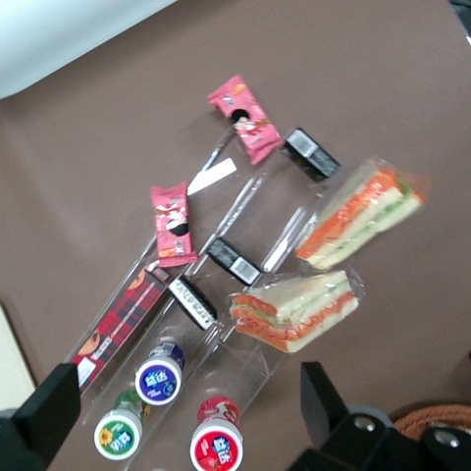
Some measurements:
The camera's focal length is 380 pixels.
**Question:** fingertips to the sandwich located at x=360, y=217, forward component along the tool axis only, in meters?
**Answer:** 0.246

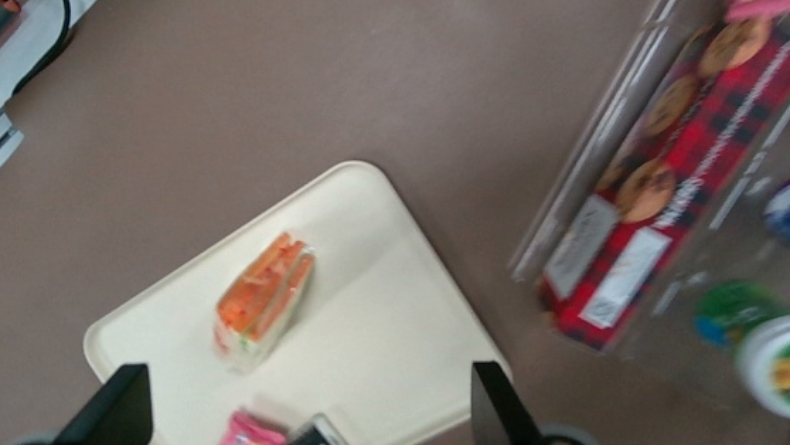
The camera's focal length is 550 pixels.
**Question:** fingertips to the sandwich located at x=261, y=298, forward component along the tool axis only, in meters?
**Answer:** 0.290

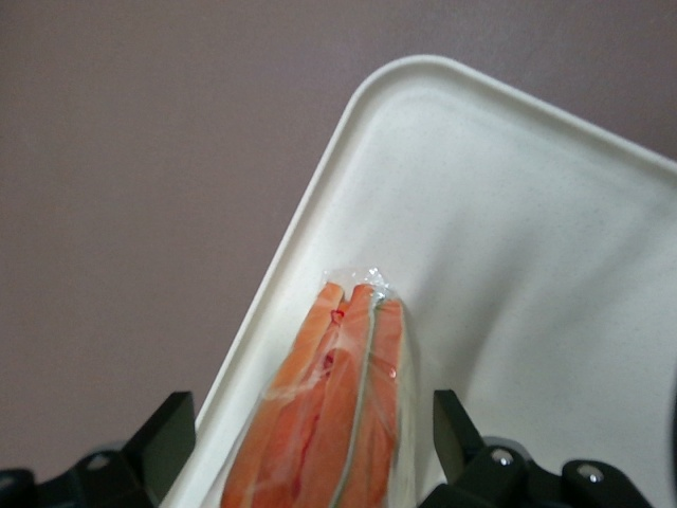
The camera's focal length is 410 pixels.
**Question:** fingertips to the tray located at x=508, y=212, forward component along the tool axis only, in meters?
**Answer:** 0.032

